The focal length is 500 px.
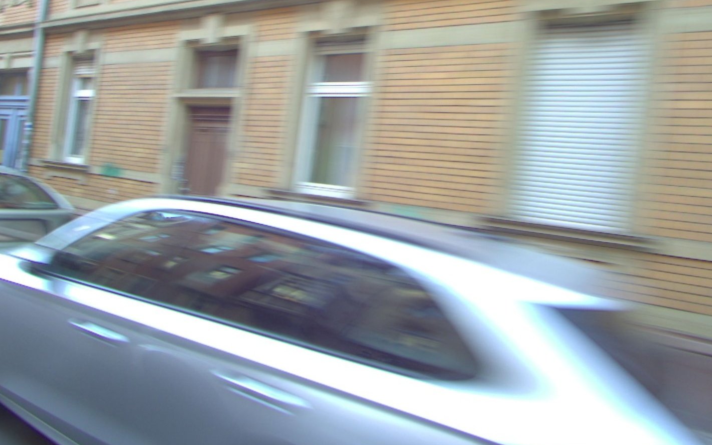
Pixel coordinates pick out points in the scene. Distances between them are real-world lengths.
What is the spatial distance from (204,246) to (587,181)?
4.12m

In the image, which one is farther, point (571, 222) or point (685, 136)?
point (571, 222)

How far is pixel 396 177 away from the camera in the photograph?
5.89 meters

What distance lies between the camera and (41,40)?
10142mm

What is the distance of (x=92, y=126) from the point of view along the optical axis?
360 inches

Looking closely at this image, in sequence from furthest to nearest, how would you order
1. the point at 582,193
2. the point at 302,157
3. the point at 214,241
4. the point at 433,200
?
the point at 302,157 > the point at 433,200 > the point at 582,193 > the point at 214,241

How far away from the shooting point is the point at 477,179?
17.8 feet

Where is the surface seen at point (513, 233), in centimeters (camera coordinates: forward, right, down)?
(513, 163, 11)

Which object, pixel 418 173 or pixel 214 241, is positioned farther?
pixel 418 173

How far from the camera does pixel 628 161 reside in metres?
4.82

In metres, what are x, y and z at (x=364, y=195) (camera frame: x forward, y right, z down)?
(6.06, 0.10, -0.31)

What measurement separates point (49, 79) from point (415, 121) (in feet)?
27.4

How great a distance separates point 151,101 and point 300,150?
3248mm

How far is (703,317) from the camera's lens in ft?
14.1

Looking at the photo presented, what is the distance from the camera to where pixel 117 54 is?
8.87 metres

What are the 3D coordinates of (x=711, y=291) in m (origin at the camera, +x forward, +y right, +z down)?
(4.30, 3.07, 0.57)

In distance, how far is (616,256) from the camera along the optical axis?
15.3 ft

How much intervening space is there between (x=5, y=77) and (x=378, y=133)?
1036 centimetres

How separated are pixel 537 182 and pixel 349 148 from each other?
2745 mm

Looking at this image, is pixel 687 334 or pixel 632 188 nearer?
pixel 687 334

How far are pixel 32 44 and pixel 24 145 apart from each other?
2.14 meters

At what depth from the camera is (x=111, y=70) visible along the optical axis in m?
8.95

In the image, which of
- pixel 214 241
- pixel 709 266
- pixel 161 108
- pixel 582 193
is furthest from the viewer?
pixel 161 108
